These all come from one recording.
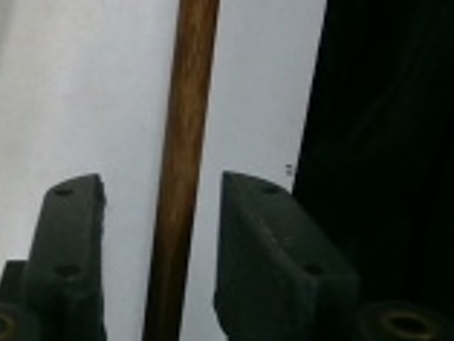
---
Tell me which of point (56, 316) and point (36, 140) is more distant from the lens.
Point (36, 140)
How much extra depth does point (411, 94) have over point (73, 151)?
About 93 mm
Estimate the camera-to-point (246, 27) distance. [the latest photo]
About 175 mm
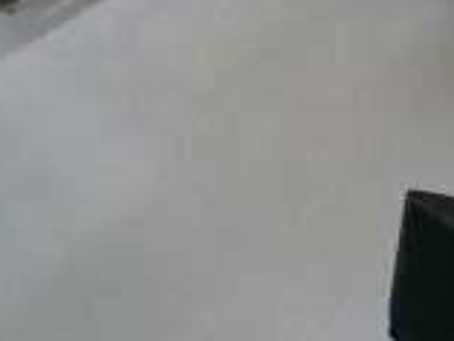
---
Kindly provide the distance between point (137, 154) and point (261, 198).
About 50 mm
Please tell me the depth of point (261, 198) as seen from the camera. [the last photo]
About 245 mm
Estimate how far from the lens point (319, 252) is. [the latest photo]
About 237 mm
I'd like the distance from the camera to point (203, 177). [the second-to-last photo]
About 166 mm
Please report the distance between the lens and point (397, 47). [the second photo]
About 310 mm
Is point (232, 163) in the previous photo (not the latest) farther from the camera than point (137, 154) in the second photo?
No
